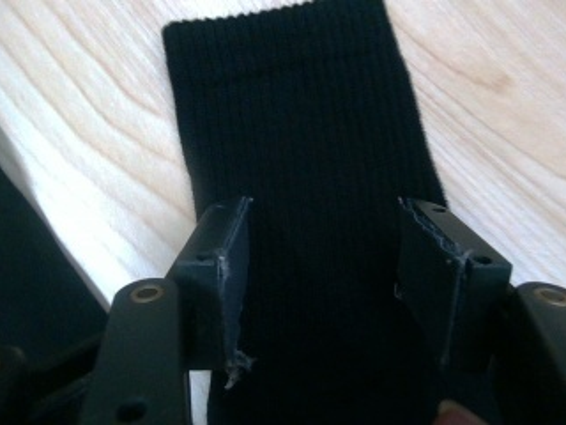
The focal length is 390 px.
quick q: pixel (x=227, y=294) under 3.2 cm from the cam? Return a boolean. False
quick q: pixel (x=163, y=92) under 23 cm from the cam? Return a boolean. True
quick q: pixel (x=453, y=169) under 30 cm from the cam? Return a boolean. True
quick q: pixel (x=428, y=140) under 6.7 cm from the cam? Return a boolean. False
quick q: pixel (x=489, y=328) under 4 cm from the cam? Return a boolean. False
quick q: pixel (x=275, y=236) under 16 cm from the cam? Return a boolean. True
